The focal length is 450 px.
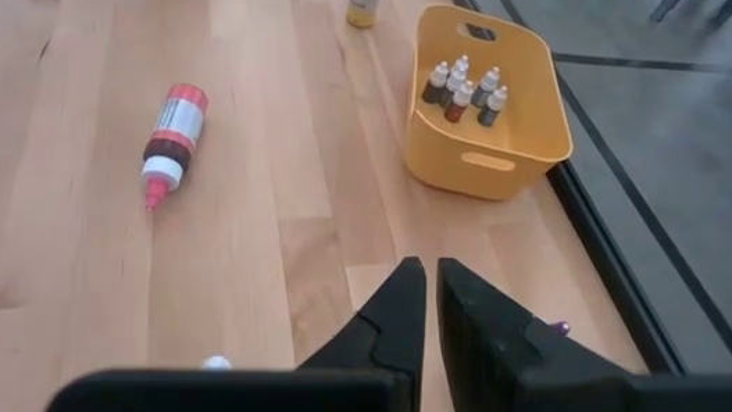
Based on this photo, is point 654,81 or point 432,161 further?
point 654,81

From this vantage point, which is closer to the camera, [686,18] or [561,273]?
[561,273]

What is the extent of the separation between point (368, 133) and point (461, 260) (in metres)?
0.158

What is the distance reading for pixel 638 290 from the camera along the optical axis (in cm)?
40.4

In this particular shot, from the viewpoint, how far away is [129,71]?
1.409 feet

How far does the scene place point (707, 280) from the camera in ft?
5.238

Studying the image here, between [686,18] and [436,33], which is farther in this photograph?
[686,18]

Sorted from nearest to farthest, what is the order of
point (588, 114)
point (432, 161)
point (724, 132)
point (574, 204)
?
point (432, 161)
point (574, 204)
point (588, 114)
point (724, 132)

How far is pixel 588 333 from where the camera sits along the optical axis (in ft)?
1.242

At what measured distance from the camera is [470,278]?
0.298 feet

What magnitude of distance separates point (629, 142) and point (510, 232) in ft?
6.343

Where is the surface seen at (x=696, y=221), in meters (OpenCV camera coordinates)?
(1.335, 0.062, 1.784)

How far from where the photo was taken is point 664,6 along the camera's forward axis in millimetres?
3039

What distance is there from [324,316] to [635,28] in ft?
10.520

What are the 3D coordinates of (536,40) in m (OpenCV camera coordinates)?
(0.186, -0.180, 0.487)

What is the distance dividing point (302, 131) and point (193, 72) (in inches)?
4.91

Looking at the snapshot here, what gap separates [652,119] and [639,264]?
97.2 centimetres

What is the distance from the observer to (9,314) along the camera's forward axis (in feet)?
0.933

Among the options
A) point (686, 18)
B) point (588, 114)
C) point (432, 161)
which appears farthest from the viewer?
point (686, 18)

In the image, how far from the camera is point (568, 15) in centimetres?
267.1

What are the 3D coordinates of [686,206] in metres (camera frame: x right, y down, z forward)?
(1.328, 0.000, 1.831)

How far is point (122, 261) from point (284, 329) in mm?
124

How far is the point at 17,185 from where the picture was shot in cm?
33.7
